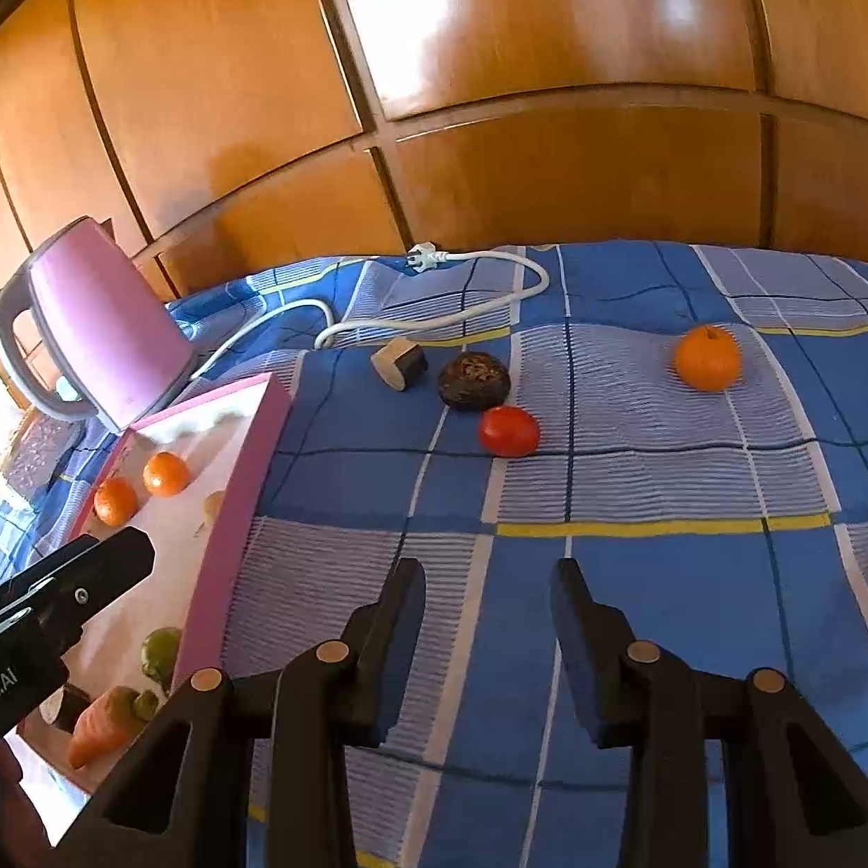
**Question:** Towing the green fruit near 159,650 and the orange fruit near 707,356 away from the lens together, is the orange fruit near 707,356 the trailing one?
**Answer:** no

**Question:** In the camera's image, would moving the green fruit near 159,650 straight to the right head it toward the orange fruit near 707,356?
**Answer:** yes

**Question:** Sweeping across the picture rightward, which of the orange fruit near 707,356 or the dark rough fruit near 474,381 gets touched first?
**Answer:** the dark rough fruit

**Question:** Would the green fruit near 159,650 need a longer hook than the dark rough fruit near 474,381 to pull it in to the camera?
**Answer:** no

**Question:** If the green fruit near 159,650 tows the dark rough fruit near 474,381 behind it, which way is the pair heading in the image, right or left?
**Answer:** left

